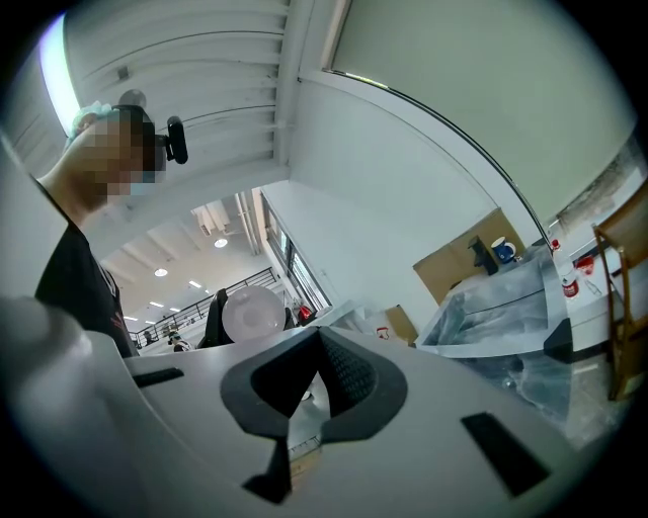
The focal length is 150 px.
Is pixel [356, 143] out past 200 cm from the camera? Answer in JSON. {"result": false}
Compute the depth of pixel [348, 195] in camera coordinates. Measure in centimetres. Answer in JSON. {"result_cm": 117.8}
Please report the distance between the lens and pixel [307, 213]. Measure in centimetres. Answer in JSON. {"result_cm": 192.5}
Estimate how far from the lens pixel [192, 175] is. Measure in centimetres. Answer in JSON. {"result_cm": 131.5}
